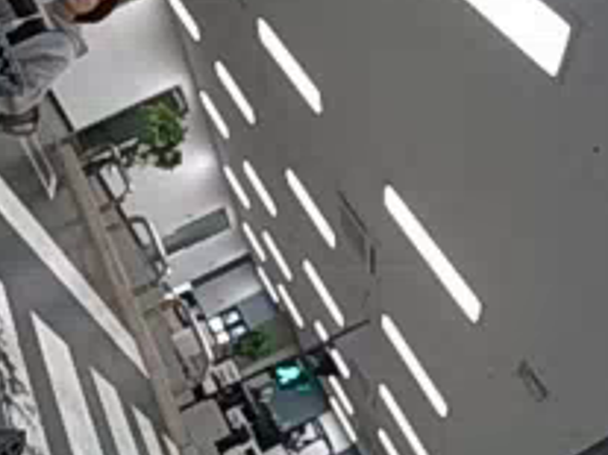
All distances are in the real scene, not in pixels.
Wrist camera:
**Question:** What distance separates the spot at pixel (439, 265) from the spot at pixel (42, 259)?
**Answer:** 2.98 metres

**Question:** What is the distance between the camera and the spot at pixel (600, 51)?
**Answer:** 2.55 metres

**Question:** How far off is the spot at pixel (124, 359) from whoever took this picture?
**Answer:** 5.92 metres

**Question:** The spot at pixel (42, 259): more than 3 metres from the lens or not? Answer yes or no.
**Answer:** Yes

